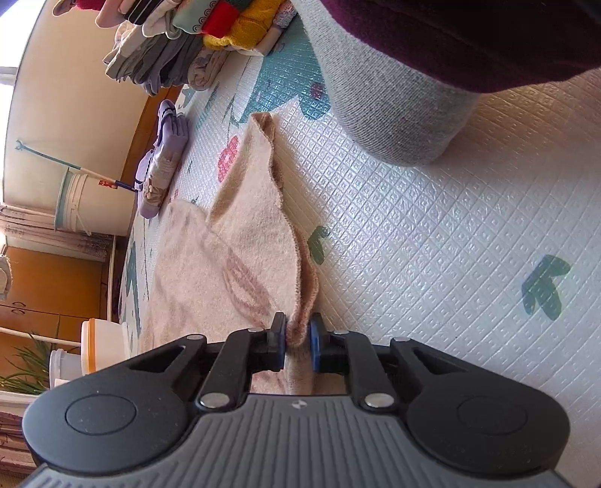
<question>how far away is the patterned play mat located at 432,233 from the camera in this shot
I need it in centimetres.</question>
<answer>About 12.2 cm from the camera.</answer>
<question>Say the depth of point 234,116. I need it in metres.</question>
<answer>0.334 m, roughly.</answer>
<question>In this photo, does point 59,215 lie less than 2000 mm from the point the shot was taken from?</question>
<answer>yes</answer>
